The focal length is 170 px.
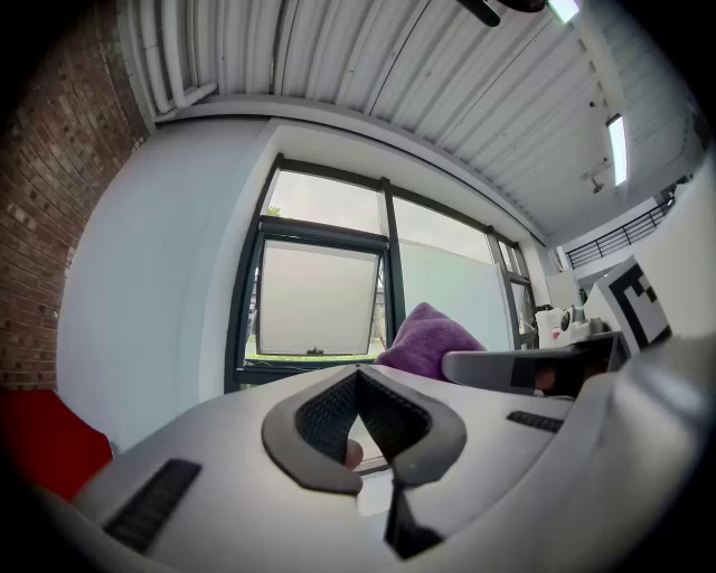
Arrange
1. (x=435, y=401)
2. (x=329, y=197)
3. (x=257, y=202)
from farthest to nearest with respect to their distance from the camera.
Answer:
(x=329, y=197) > (x=257, y=202) > (x=435, y=401)

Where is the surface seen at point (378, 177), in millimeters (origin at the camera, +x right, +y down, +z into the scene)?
(184, -915, 1290)

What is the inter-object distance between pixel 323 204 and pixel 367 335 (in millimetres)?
979

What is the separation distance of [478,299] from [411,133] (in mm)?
1566

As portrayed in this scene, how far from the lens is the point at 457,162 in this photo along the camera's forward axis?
1.218 meters

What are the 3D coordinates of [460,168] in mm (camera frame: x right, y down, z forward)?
(935, -1056, 1211)

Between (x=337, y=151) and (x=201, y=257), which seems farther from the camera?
(x=337, y=151)

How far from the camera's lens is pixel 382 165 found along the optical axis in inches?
45.91

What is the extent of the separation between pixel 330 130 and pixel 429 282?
4.291 feet

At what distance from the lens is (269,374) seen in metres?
0.642

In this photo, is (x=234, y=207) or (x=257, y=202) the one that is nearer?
(x=234, y=207)

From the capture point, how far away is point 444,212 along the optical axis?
1552 millimetres

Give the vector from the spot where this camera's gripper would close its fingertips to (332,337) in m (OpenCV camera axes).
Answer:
(-0.168, 0.296, 0.976)

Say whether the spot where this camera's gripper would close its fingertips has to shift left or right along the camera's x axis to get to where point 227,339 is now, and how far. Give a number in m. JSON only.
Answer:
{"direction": "left", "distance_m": 0.566}

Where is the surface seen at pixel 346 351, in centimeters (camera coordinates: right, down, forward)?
(-7.4, 46.4, 111.6)

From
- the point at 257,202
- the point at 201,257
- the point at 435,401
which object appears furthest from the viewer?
the point at 257,202

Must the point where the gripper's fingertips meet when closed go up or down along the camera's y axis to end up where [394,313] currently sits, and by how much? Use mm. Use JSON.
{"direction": "down", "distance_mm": 108}

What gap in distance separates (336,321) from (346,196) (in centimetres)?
93.2

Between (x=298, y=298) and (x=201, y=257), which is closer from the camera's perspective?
(x=201, y=257)

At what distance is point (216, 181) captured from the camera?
55.7cm

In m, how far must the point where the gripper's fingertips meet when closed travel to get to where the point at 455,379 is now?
0.078

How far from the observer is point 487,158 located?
1.196 metres

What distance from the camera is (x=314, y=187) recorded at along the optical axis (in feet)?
3.732

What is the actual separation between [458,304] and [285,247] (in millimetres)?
1354

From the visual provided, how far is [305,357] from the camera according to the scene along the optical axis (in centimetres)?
101.6

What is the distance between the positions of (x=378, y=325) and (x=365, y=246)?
531 millimetres

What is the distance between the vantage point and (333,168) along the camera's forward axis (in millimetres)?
1194
